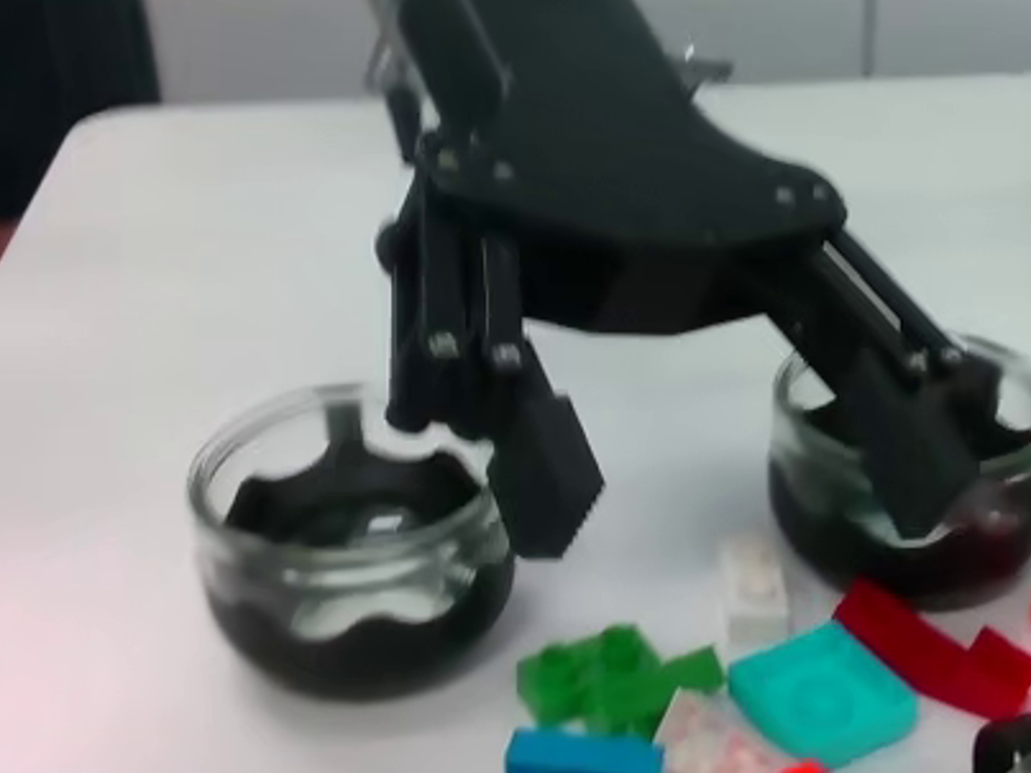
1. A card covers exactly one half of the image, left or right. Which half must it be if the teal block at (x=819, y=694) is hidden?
right
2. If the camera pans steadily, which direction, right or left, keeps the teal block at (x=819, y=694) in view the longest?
right
